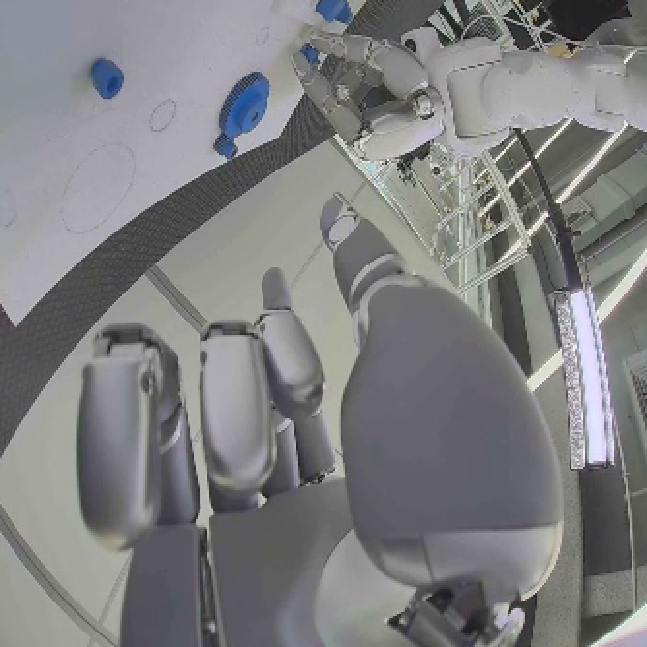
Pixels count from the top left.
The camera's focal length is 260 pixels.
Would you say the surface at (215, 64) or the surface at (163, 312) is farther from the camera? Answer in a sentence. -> The surface at (163, 312), it's more distant.
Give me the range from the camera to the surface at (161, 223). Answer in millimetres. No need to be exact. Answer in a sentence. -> Its depth is about 267 mm.
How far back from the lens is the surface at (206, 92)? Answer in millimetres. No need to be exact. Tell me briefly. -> About 173 mm.
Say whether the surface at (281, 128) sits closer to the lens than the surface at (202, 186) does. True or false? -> False
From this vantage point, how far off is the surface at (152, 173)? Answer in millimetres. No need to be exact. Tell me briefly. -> Around 188 mm.
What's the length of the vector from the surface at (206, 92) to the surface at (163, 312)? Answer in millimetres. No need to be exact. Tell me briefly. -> Roughly 1029 mm.
